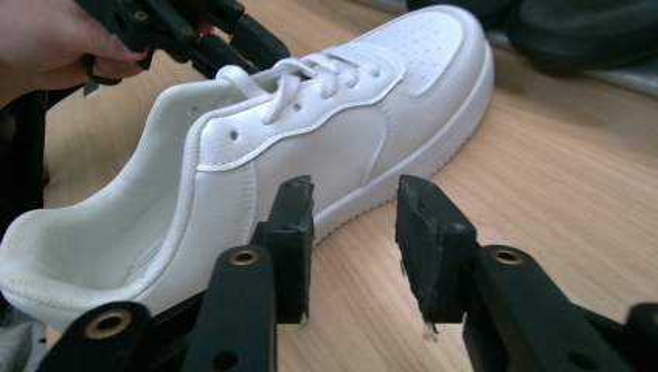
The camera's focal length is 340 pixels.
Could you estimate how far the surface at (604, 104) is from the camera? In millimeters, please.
198 mm
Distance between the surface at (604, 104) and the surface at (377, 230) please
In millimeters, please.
154 mm
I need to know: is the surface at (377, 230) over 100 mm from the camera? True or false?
true
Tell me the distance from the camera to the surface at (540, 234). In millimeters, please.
167 mm
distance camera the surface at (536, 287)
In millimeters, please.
62 mm
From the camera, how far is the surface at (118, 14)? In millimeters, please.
188 mm
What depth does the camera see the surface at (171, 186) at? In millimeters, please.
182 mm
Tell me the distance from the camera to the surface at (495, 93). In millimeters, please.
227 mm
